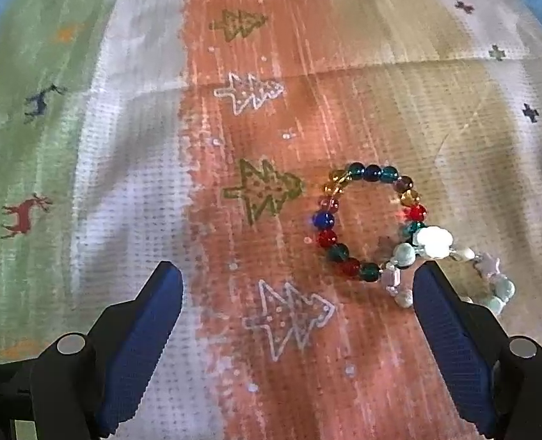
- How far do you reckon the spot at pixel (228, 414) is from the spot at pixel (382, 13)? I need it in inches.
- 11.2 inches
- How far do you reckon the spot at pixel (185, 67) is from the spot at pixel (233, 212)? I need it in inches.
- 4.4 inches
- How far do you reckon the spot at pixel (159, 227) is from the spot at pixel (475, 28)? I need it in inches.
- 10.9 inches
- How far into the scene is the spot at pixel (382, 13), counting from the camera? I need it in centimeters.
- 26.2 centimeters
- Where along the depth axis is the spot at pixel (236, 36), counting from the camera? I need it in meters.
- 0.255 meters
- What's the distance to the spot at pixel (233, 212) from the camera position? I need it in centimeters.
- 20.1 centimeters
